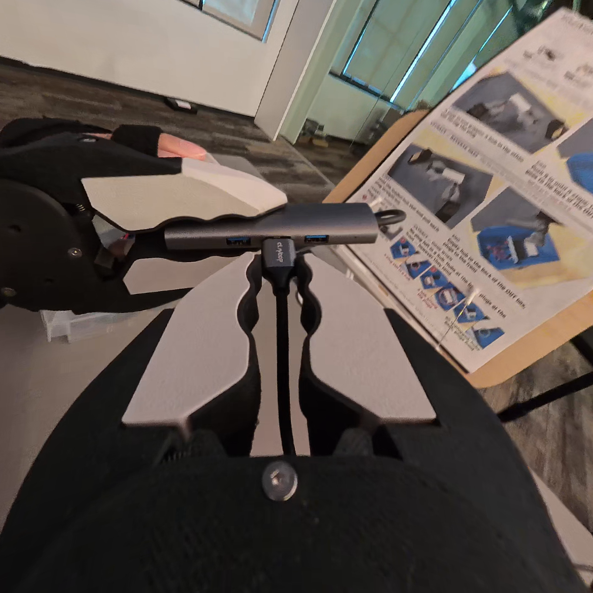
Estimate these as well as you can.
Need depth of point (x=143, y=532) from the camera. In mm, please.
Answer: About 47 mm from the camera.
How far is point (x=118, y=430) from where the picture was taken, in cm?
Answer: The depth is 6.2 cm.
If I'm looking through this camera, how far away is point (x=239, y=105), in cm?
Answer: It's 309.7 cm away.
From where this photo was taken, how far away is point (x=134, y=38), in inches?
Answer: It's 82.5 in away.
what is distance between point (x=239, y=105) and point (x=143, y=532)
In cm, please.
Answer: It comes to 378.6 cm.
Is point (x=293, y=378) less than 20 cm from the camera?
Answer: no
